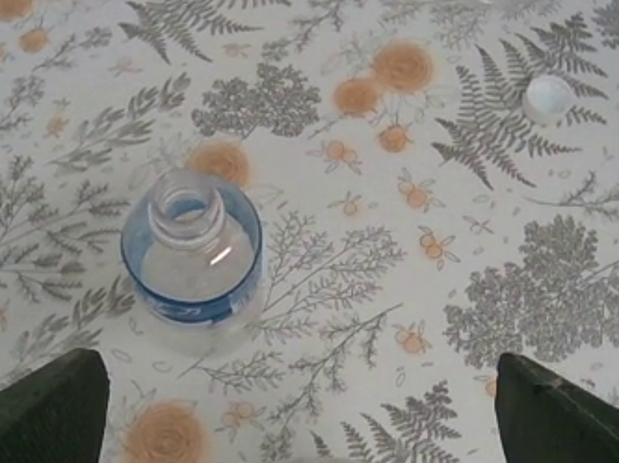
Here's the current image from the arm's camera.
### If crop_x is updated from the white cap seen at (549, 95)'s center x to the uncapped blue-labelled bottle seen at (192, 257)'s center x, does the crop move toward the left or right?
left

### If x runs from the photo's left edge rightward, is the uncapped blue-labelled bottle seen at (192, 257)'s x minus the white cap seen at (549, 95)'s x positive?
no

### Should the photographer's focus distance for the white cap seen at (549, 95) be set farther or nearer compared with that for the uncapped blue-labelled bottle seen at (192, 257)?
farther

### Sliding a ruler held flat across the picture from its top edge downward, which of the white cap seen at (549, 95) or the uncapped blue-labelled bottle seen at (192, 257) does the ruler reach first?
the white cap

